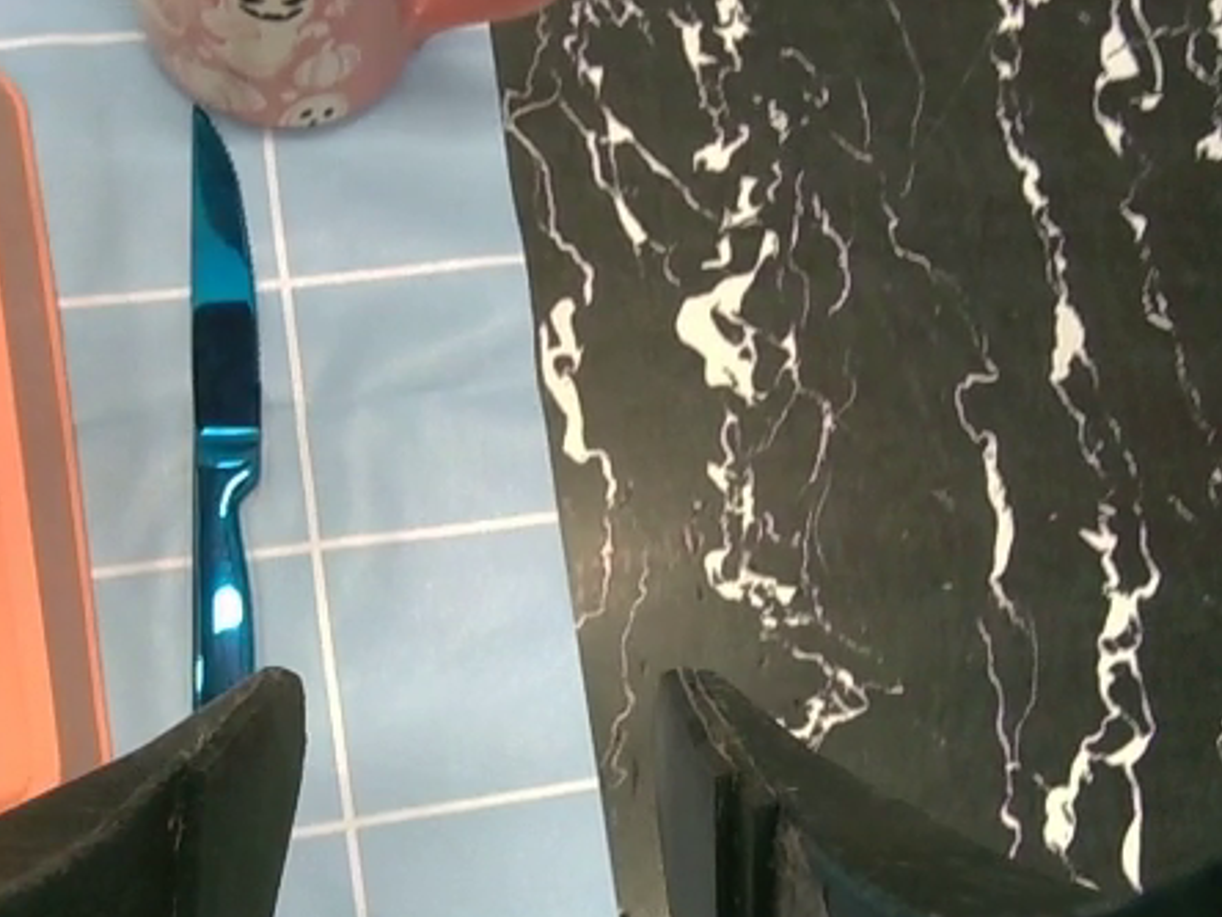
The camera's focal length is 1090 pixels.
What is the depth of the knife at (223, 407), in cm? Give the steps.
Actual span ≈ 1.9 cm
Edge pixels: (194, 407), (260, 407)
Apparent span = 260 − 194 = 66 px
Distance = focal length × actual span / apparent span = 1090 × 1.9 / 66 = 31.4 cm
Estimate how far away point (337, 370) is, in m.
0.331
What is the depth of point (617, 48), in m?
0.356
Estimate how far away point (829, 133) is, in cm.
36.5
